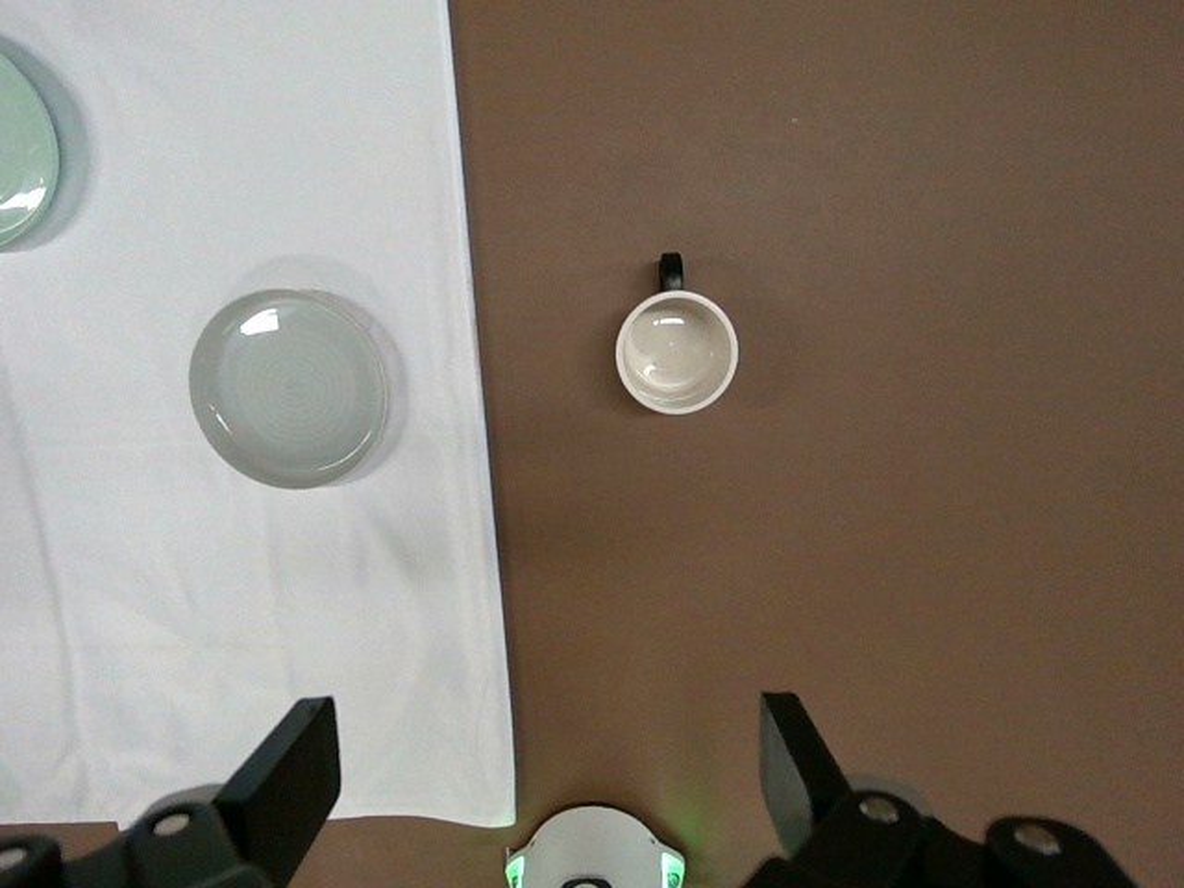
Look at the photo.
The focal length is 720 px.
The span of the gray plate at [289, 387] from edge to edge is 18.4 centimetres.
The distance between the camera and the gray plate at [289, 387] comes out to 65.8 centimetres.
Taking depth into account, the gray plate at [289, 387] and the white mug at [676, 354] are 35.5 centimetres apart.
